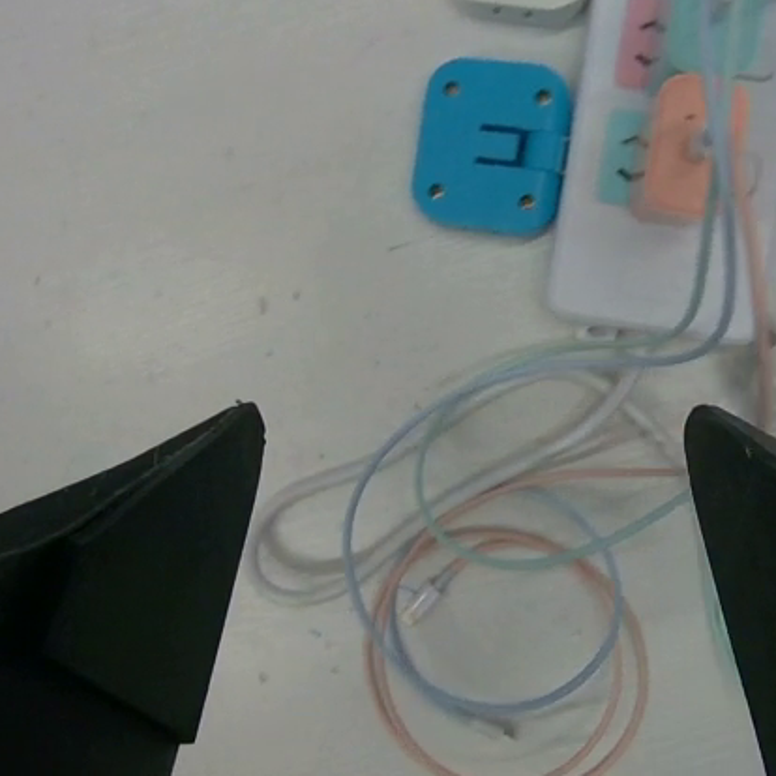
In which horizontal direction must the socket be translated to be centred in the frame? Left.
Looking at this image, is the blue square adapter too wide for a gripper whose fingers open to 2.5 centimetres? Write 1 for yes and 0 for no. 1
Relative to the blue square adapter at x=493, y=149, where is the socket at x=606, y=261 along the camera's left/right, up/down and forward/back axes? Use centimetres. Right 4.3 centimetres, down 4.2 centimetres, forward 0.5 centimetres.
